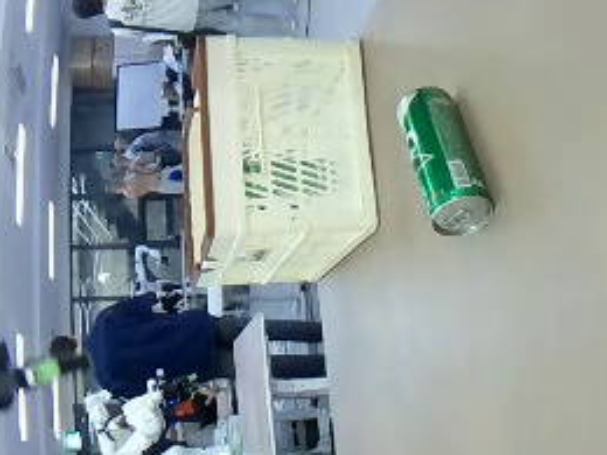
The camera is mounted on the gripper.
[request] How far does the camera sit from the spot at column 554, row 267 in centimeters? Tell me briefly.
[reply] 57.5 centimeters from the camera.
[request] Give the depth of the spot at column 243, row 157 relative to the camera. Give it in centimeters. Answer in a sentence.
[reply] Its depth is about 95.4 centimeters.
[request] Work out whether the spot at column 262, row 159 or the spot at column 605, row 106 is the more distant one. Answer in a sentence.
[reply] The spot at column 262, row 159 is further.
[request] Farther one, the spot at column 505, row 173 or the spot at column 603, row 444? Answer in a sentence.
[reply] It would be the spot at column 505, row 173.
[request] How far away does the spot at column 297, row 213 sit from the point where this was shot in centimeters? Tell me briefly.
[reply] 95.6 centimeters.
